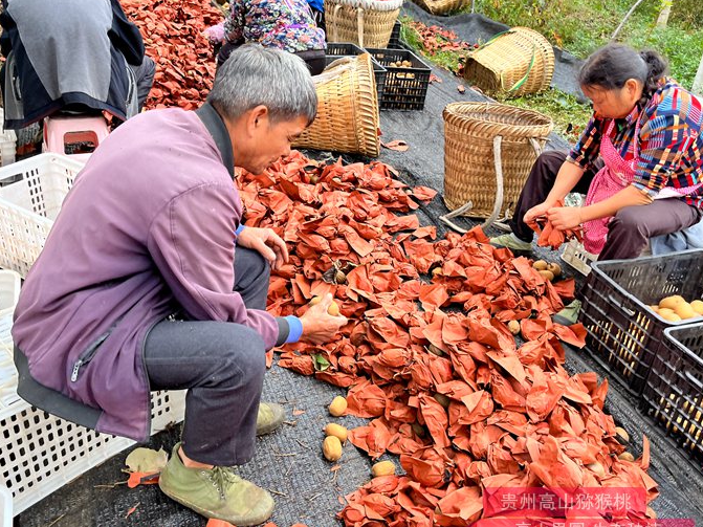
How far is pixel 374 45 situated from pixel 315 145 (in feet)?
7.34

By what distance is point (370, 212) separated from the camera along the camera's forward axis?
338 cm

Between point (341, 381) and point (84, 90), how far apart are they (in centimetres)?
179

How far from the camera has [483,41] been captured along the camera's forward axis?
834cm

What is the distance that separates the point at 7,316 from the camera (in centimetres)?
206

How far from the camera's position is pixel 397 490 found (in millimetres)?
1980

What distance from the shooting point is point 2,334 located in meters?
1.99

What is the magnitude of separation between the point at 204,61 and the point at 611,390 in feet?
14.2

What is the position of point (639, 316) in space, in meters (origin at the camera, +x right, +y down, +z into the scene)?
(1.07, 0.20, 2.47)

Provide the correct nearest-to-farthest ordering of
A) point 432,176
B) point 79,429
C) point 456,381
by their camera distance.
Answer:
point 79,429 → point 456,381 → point 432,176

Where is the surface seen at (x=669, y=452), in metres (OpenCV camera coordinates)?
(1.09, 0.65, 2.28)

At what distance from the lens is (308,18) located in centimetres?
424

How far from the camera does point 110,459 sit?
79.1 inches

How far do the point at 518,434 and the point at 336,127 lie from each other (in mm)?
2546

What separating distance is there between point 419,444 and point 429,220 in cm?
176

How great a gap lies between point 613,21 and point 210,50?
7.58 m

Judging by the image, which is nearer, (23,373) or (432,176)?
(23,373)

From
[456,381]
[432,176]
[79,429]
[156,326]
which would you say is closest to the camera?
[156,326]

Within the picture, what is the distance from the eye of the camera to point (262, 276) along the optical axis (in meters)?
2.14

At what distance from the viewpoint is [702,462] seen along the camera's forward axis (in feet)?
7.33

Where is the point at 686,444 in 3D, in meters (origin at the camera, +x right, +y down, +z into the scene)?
(1.15, 0.62, 2.28)
